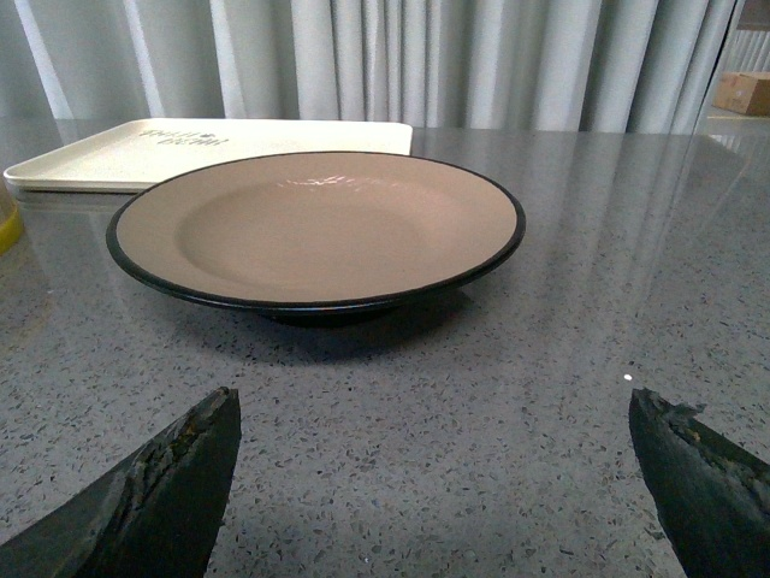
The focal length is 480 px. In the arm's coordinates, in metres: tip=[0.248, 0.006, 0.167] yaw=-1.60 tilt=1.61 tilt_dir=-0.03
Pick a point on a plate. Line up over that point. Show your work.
Plate: at (320, 222)
Where the gripper would land: below the picture
Error right in the picture ≈ -0.054 m
Error up in the picture ≈ 0.232 m
Picture right, in the arm's axes = (cos(yaw), sin(yaw)) = (cos(-1.60), sin(-1.60)) = (-0.029, -1.000)
Picture up, in the arm's axes = (-sin(yaw), cos(yaw)) = (1.000, -0.029)
Move = error right * picture right + error up * picture up = -0.054 * (-0.029, -1.000) + 0.232 * (1.000, -0.029) = (0.234, 0.047) m
Goal = tip + move = (0.248, 0.006) + (0.234, 0.047) = (0.482, 0.053) m
Distance to move = sqrt(0.234^2 + 0.047^2) = 0.239 m
Lined up before moving (within 0.02 m)? 0.239 >= 0.02, so no
